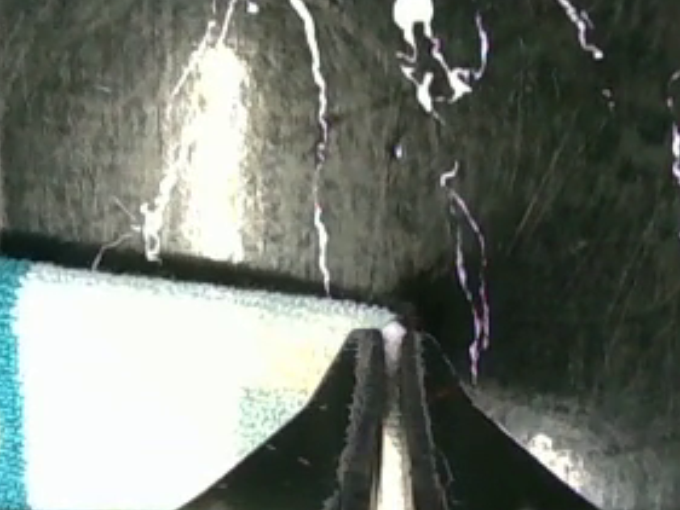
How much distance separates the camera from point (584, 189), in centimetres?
14.0 cm
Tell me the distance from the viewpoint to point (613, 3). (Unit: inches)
5.2 in
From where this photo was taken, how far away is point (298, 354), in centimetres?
15.2 cm
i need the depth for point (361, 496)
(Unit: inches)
3.4 in
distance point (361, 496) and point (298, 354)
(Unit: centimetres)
6.6 cm
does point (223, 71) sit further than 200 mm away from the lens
no
